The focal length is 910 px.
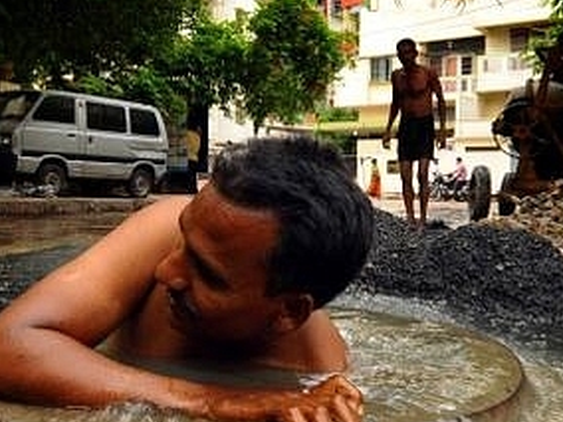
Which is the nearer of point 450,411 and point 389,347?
point 450,411

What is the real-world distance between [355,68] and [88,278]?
38869 millimetres

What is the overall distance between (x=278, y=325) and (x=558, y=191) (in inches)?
290

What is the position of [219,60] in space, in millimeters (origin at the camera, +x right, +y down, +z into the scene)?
(-1629, -3883, 23761)

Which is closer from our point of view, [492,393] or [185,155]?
[492,393]

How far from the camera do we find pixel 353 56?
40066mm

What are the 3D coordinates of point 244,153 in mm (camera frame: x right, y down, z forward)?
(-81, -124, 1989)

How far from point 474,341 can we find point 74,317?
1.66 meters

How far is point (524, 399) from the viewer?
2.61 m

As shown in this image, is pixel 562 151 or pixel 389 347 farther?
pixel 562 151

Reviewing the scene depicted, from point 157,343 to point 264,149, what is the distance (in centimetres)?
64

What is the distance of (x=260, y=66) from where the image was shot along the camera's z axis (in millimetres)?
23779

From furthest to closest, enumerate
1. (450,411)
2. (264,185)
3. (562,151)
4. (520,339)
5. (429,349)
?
1. (562,151)
2. (520,339)
3. (429,349)
4. (450,411)
5. (264,185)

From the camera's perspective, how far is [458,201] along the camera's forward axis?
29.0 m

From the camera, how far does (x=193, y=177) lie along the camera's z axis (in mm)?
20875

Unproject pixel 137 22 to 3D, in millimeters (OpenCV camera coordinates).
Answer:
(-2309, -3016, 14650)

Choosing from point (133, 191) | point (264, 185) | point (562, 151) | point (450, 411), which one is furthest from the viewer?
point (133, 191)

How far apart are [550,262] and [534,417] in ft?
9.10

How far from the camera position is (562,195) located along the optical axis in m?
8.97

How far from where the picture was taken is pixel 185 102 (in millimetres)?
23794

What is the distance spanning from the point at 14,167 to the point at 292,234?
44.3 feet

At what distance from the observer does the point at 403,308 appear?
470 cm

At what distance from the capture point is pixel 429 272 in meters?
5.15
